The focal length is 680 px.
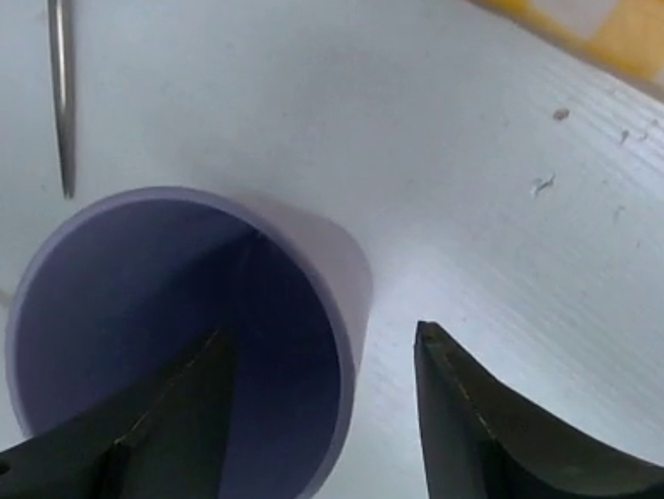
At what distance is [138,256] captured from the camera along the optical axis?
0.20 metres

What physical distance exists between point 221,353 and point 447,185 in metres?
0.15

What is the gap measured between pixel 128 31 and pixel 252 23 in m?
0.05

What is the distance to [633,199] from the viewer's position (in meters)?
0.25

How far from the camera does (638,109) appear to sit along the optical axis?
0.25 meters

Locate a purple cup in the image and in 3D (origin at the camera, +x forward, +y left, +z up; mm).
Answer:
(138, 351), at (214, 60, -32)

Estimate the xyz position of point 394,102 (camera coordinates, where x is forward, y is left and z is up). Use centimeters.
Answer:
(26.6, -2.4, 5.7)

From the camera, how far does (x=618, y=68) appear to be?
0.794 ft

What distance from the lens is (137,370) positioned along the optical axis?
21.0cm

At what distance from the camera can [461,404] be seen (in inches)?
3.71

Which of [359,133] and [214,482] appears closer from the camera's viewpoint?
[214,482]

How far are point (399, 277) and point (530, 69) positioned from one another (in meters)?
0.09

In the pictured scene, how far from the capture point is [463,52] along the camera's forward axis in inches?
10.20

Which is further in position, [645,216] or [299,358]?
[299,358]

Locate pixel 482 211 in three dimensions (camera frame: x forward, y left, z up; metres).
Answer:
(0.265, -0.058, 0.015)

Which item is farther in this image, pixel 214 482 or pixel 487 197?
pixel 487 197

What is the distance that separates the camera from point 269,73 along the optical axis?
0.899 ft

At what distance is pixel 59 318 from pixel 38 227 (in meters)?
0.14
